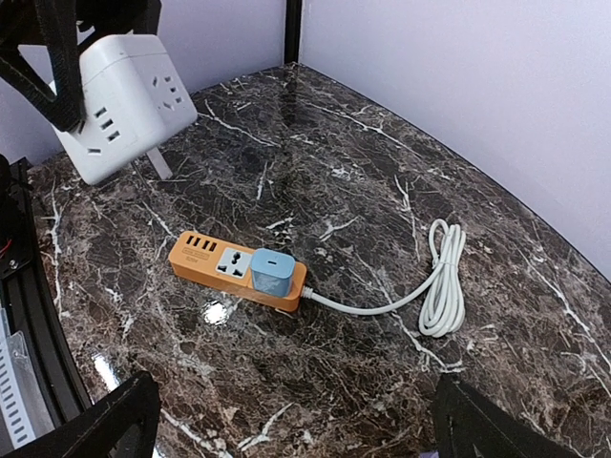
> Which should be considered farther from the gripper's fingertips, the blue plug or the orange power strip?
orange power strip
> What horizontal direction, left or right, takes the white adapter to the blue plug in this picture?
right
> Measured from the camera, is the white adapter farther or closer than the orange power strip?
closer
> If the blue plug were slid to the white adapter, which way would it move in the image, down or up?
up
